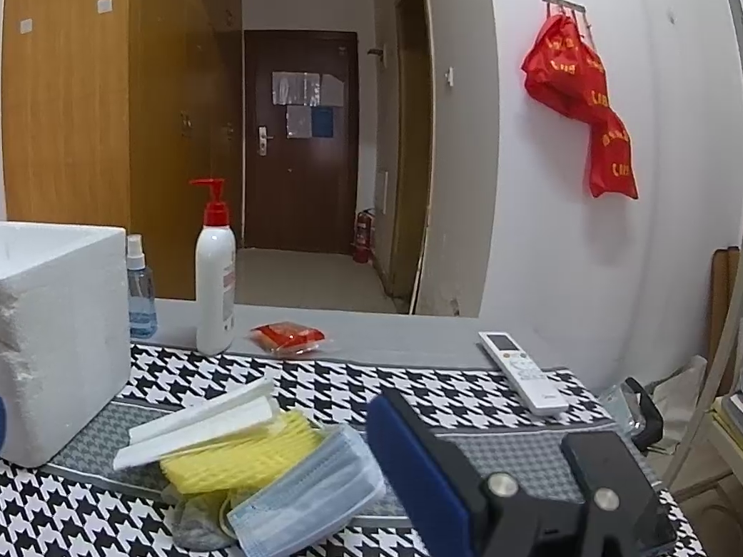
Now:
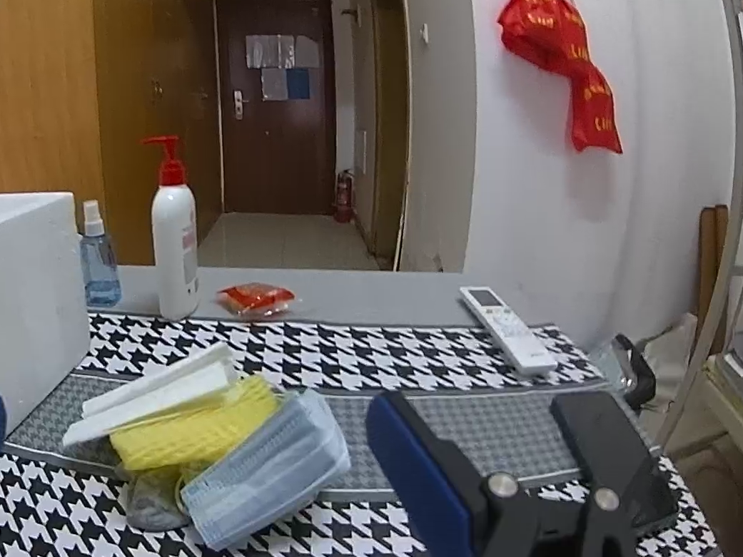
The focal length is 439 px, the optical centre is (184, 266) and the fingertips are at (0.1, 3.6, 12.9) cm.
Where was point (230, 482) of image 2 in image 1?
[276, 506]
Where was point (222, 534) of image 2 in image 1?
[267, 553]
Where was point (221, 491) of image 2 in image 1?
[268, 514]
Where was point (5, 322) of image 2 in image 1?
[60, 349]
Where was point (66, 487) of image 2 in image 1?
[112, 508]
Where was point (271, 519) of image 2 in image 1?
[310, 541]
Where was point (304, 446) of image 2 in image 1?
[347, 474]
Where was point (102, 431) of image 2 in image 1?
[153, 457]
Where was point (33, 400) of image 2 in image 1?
[77, 425]
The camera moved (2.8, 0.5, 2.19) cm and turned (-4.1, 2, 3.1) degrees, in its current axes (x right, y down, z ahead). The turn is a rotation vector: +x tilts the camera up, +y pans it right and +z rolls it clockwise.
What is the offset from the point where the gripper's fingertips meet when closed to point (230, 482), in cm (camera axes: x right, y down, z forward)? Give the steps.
Same point in image 1: (276, 506)
Lens distortion: too large to triangulate
Depth ≈ 21.4 cm
Right of the camera ≈ 2.4 cm
Down from the camera ≈ 11.6 cm
Offset = (right, down, depth) - fingertips = (2.4, 11.6, 21.4) - (0.1, 3.6, 12.9) = (2.3, 8.0, 8.5) cm
Between the fingers? no
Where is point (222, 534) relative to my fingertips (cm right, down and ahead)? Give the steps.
Same point in image 1: (267, 553)
Lens distortion: too large to triangulate
Depth ≈ 19.9 cm
Right of the camera ≈ 2.0 cm
Down from the camera ≈ 14.1 cm
Offset = (right, down, depth) - fingertips = (2.0, 14.1, 19.9) - (0.1, 3.6, 12.9) = (1.9, 10.5, 7.0) cm
Between the fingers? no
